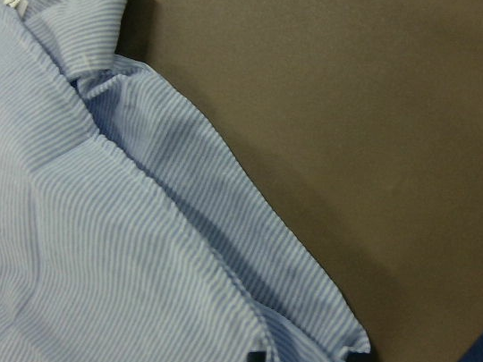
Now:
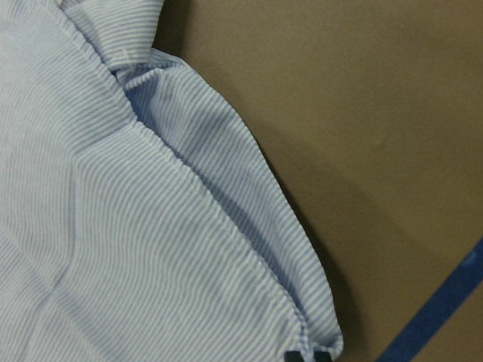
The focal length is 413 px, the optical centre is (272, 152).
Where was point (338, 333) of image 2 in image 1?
out of view
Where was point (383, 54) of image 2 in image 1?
[387, 75]
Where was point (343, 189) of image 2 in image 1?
[342, 234]
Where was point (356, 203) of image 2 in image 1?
[357, 251]
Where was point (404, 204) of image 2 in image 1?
[415, 254]
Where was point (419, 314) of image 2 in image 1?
out of view
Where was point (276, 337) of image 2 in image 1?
out of view
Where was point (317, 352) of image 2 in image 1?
out of view
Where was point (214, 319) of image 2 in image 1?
out of view
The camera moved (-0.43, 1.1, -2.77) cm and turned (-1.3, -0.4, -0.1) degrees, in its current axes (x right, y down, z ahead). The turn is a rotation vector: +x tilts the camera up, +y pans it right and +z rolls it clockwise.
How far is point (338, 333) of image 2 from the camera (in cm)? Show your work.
Same point in image 1: out of view, so can't triangulate
Depth by eye ≈ 15.6 cm
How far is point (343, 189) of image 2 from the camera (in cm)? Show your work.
Same point in image 1: (342, 234)
Lens distortion: small
Corrected for the turn = (342, 234) rotated by (1.3, 0.4, 0.1) degrees = (345, 225)
Parallax in y = 225 - 189 = 36 px
Pixels from centre = 225 - 152 = 73 px
Depth = (focal length · move down - pixels from centre · move ahead) / parallax = (413 · 1.1 - 73 · (-2.77)) / 36 = (454.3 - (-202.21)) / 36 = 656.51 / 36 = 18.2 cm
